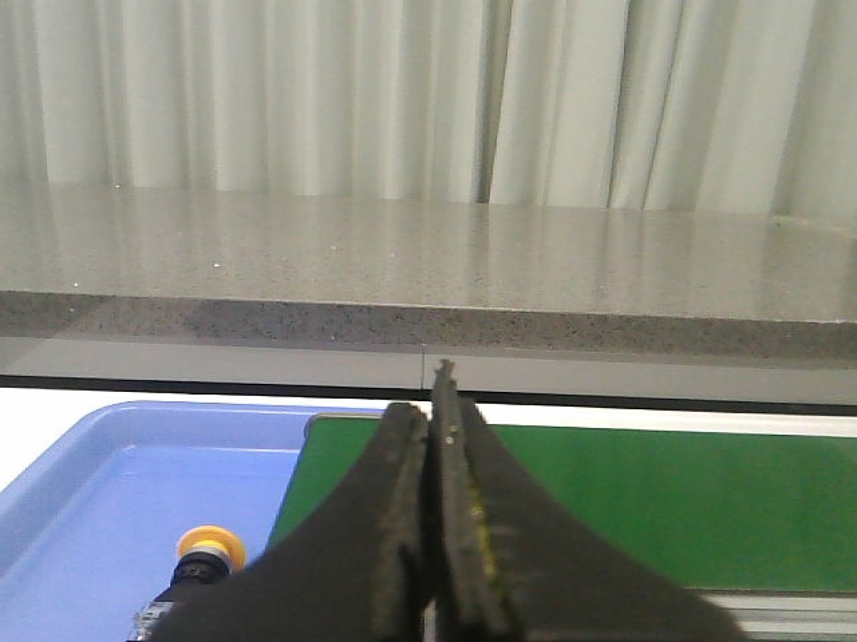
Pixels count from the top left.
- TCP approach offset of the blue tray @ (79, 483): 297 millimeters.
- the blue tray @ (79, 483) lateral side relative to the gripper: Left.
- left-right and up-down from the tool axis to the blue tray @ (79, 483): Left: 240 millimeters, down: 216 millimeters.
